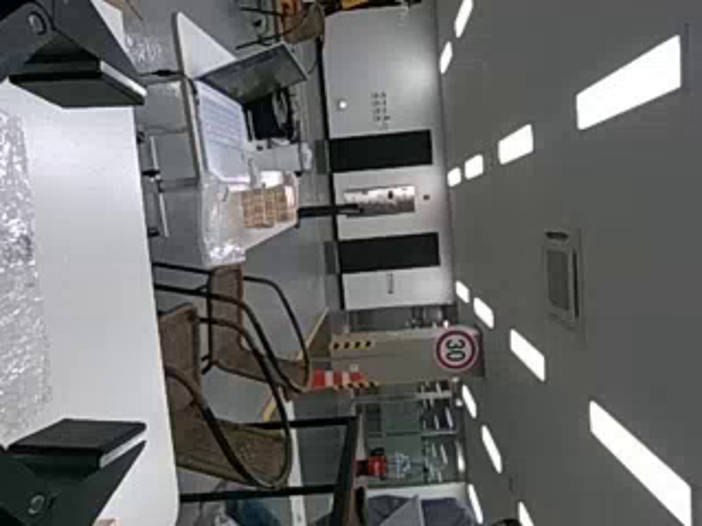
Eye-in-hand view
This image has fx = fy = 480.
Of the laptop seen at [224, 128] and the spot at pixel [189, 424], which one is farther from the camera?
a) the laptop seen at [224, 128]
b) the spot at pixel [189, 424]

b

Of the spot at pixel [314, 386] and the spot at pixel [409, 428], which one is farther from the camera?
a) the spot at pixel [314, 386]
b) the spot at pixel [409, 428]

b

Of the spot at pixel [268, 215] and the spot at pixel [626, 191], which one is farther from the camera?
a) the spot at pixel [626, 191]
b) the spot at pixel [268, 215]

a

Of the spot at pixel [323, 169] and the spot at pixel [641, 360], which one is farther from the camera?
a) the spot at pixel [323, 169]
b) the spot at pixel [641, 360]

a

need distance the spot at pixel [409, 428] to the laptop seen at [224, 128]
a) 21.73 meters
b) 10.87 meters
c) 86.88 meters
d) 43.45 meters

b

How far is the spot at pixel [641, 360] located from the spot at pixel [323, 169]?
a) 8.01 meters
b) 2.24 meters
c) 1.19 meters
d) 4.24 meters

a

What is the direct line distance between the spot at pixel [626, 191] and the spot at pixel [314, 386]?
a) 3.29 meters
b) 1.63 meters
c) 6.67 meters
d) 13.49 meters

a

What's the spatial distance between the spot at pixel [268, 215] and the spot at pixel [189, 424]?
a) 0.28 meters
b) 0.56 meters
c) 0.80 meters
d) 0.40 meters

c

